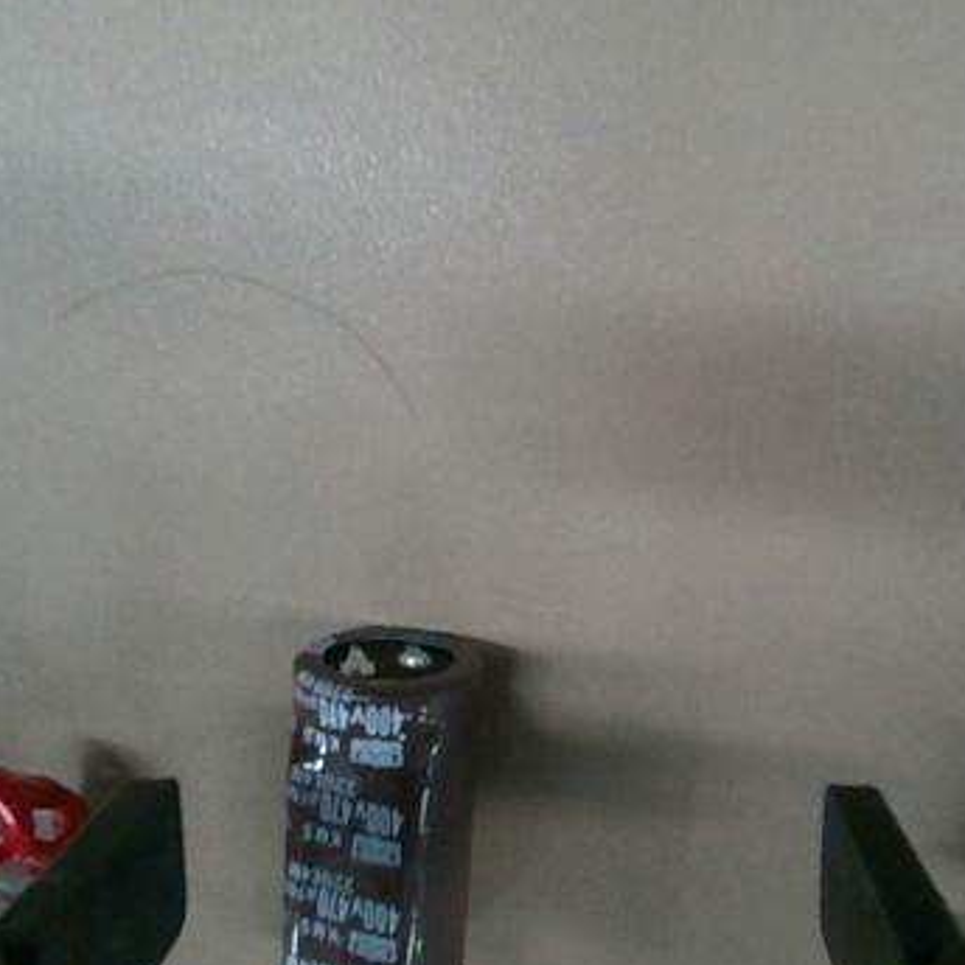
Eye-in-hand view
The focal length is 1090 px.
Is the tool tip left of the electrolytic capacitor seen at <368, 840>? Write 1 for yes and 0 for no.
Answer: 0
